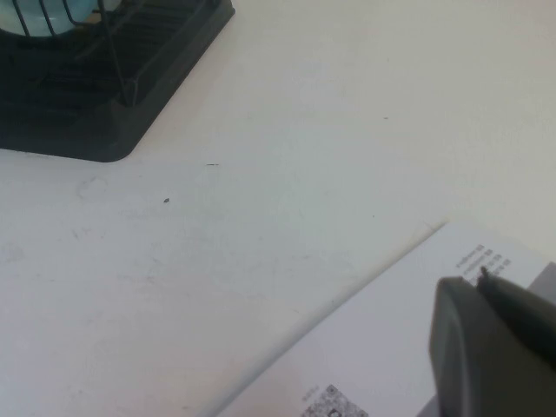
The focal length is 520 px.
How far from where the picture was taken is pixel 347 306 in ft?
0.891

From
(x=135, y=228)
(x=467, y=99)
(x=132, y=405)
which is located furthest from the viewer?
(x=467, y=99)

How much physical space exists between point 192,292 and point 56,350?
0.233 ft

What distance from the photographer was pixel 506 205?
33.4 cm

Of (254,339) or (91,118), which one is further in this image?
(91,118)

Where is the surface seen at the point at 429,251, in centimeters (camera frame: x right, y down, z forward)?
(9.1, 2.1, 30.2)

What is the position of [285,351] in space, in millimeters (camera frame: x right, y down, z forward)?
(7, 66, 253)

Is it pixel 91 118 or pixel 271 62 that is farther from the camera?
pixel 271 62

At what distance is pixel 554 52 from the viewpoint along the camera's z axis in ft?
1.664

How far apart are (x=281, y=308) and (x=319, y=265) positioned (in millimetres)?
38

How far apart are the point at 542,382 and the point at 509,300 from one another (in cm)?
3.0

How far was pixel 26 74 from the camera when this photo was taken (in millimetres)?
404

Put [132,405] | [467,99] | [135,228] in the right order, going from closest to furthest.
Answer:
[132,405] → [135,228] → [467,99]

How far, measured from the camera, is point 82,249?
1.016 feet

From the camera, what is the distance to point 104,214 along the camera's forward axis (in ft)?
1.098

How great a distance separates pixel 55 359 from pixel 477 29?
0.511m

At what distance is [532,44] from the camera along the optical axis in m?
0.521

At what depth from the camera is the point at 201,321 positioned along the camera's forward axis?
26.8 cm

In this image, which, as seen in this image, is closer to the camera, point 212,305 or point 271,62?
point 212,305

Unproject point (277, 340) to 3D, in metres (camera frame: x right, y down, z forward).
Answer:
(0.003, 0.062, 0.259)

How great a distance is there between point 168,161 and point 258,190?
75 millimetres

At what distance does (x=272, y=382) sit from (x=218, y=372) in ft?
0.087

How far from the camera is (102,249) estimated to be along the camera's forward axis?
1.014 ft
